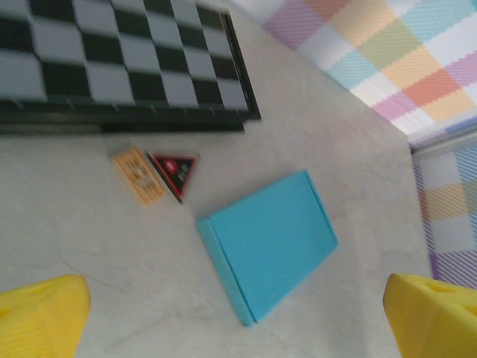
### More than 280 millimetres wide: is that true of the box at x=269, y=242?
no

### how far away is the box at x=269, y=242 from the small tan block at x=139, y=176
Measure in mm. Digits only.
176

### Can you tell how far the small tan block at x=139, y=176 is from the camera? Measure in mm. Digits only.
311

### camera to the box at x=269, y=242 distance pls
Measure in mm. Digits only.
369

